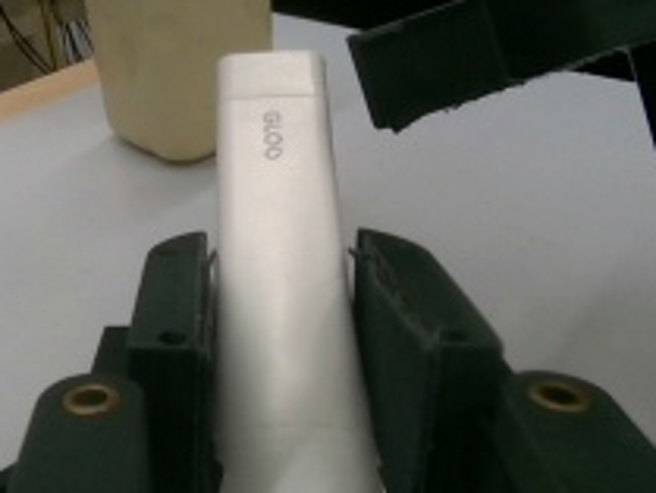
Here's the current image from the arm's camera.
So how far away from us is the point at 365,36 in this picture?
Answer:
Approximately 0.169 metres.
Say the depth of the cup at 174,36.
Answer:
The cup at 174,36 sits about 0.327 metres away.
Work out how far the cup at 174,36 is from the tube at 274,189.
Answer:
About 0.259 metres, straight-line.
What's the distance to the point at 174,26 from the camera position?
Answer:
0.325 metres, roughly.
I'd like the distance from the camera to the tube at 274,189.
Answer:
I'd estimate 0.096 metres.
